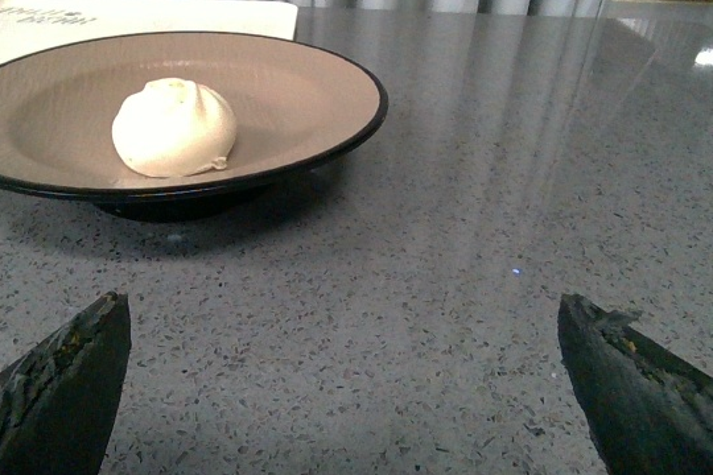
The approach depth from the fingertips to the plate at pixel (24, 128) is about seventeen centimetres.
The left/right displacement of the plate at pixel (24, 128) relative to the tool tip is fourteen centimetres to the left.
